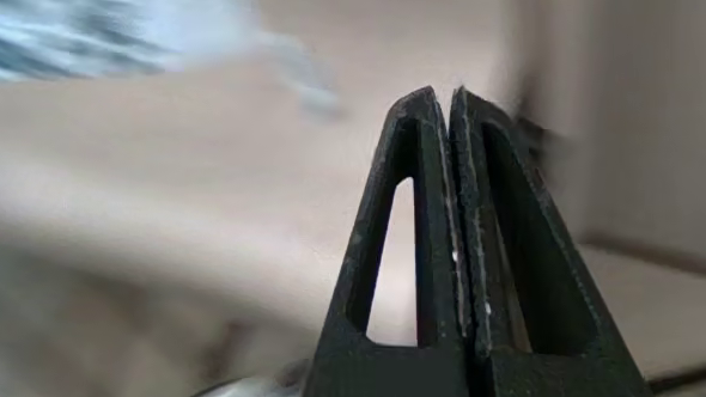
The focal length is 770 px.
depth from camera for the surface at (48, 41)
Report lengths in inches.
The depth is 13.0 in.
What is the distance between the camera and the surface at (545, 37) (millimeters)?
Close to 469 mm.
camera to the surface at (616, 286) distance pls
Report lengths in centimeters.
Maybe 124.0 cm.
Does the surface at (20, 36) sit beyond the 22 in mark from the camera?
No
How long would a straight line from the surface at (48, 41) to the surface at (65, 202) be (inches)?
Just about 7.0 in.
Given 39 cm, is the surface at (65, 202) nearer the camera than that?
No
